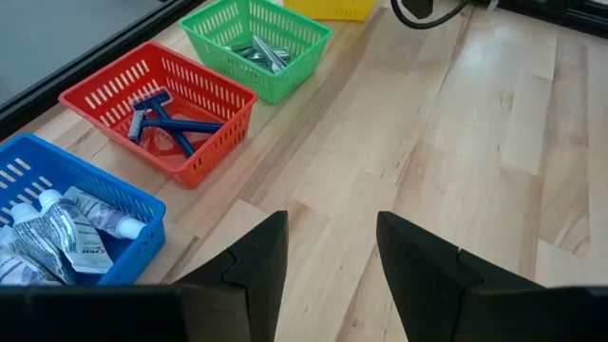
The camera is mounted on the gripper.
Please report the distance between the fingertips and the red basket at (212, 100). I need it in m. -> The fingertips are 0.272 m from the red basket at (212, 100).
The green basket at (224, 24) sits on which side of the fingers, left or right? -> Confirmed: left.
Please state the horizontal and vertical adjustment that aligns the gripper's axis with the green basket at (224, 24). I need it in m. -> The sideways and vertical offset from the gripper's axis to the green basket at (224, 24) is 0.120 m left and 0.103 m up.
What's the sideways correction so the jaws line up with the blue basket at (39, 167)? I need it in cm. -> Maybe 25.1 cm left.
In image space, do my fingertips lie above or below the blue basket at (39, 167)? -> The fingertips appear below the blue basket at (39, 167) in the photo.
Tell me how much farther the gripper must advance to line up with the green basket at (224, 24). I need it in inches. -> Still 13.9 in.
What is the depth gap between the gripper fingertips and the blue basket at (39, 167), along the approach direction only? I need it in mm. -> 161 mm in the pointing direction.
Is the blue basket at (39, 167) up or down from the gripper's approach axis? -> In the gripper's frame, the vertical direction toward the blue basket at (39, 167) is down.
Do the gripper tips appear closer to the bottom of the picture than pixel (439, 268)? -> No.
